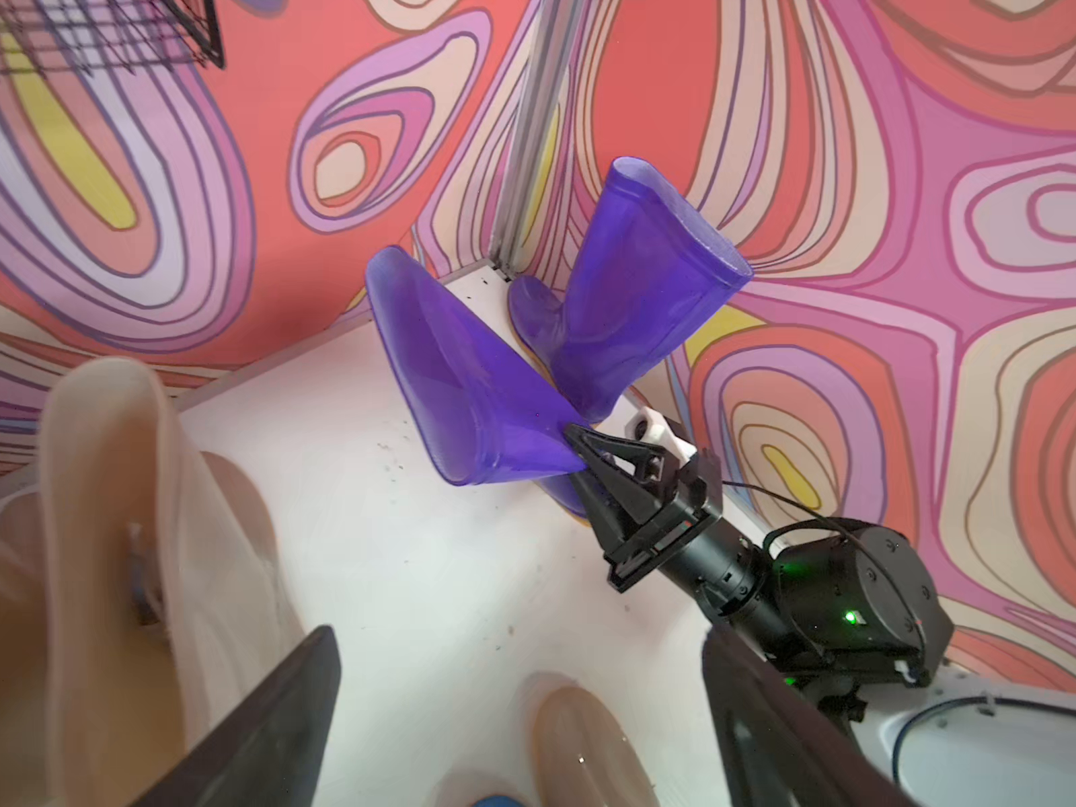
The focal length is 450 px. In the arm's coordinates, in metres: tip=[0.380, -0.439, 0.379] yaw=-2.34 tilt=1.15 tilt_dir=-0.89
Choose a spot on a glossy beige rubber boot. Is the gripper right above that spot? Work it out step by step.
Glossy beige rubber boot: pixel (591, 771)
Where the gripper would land: (401, 743)
Offset right in the image ≈ 0.143 m
Offset up in the image ≈ -0.017 m
Image right, in the arm's axes = (cos(yaw), sin(yaw)) = (cos(-2.34), sin(-2.34)) = (-0.696, -0.718)
Image up, in the arm's axes = (-sin(yaw), cos(yaw)) = (0.718, -0.696)
Move = offset right · image right + offset up · image up = 0.143 · (-0.696, -0.718) + (-0.017) · (0.718, -0.696) = (-0.112, -0.091) m
Goal = tip + move = (0.380, -0.439) + (-0.112, -0.091) = (0.268, -0.530) m
Distance to move = √((-0.112)² + (-0.091)²) = 0.144 m
Lined up (within 0.02 m)? 0.144 ≥ 0.02, so no
